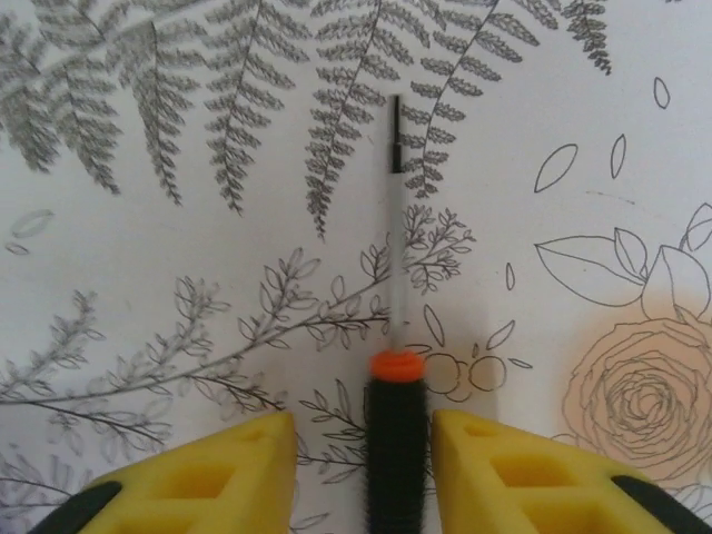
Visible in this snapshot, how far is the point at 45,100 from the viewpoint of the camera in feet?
0.285

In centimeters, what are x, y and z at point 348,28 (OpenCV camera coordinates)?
(-0.2, -4.8, 8.7)

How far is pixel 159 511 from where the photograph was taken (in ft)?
0.189

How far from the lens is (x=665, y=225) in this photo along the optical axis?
0.302 feet

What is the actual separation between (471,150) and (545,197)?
0.74 inches

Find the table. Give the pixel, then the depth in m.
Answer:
[167, 278], 0.091 m

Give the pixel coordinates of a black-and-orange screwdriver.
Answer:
(397, 445)

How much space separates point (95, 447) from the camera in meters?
0.095

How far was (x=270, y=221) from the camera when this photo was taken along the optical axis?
0.296ft

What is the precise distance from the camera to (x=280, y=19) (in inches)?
3.39

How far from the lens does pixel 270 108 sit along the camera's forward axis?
8.8cm

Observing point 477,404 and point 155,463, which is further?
point 477,404

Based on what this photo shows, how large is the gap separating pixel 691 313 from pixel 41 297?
0.140m

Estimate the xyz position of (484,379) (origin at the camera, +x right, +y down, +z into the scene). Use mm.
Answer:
(27, 25, 95)

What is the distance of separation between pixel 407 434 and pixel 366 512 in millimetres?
22

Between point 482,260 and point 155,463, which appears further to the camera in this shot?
point 482,260

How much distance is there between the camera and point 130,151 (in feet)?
0.289

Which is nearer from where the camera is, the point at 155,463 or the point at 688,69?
the point at 155,463
